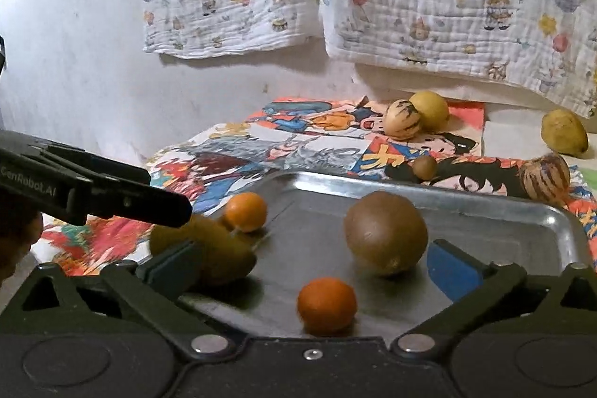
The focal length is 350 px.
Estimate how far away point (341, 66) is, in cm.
60.1
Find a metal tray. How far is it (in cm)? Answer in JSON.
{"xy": [303, 246], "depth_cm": 27.4}
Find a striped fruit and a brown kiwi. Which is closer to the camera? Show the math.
Striped fruit: pixel (402, 116), depth ≈ 44.1 cm
Brown kiwi: pixel (384, 229), depth ≈ 21.8 cm
Compare the depths: 21.8 < 44.1
Answer: brown kiwi
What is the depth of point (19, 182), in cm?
11.6
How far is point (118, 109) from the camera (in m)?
1.004
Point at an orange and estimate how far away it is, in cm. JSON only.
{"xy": [326, 303], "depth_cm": 18.0}
